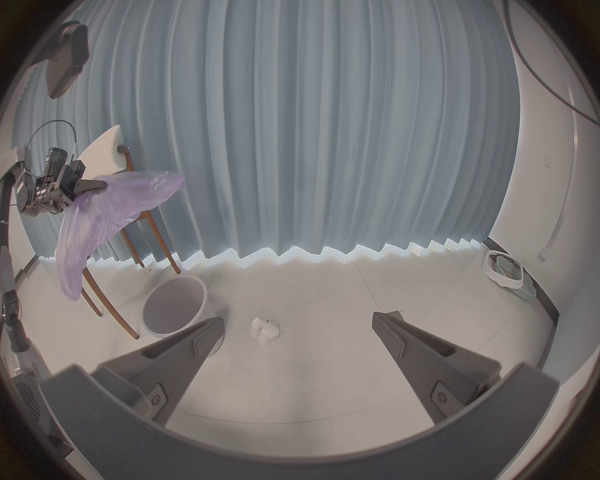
Q1. Farther one, point x=369, y=344 or point x=190, y=160?
A1. point x=190, y=160

Q2. Farther one, point x=271, y=316 or point x=341, y=216?
A2. point x=341, y=216

Q3. Tell me the distance from the viewpoint to point x=162, y=147. Give it in centimeters. Round it. Number only.
A3. 52

Q4. Depth estimate for point x=344, y=177, please. Give it in centimeters. Round it. Number only.
A4. 68

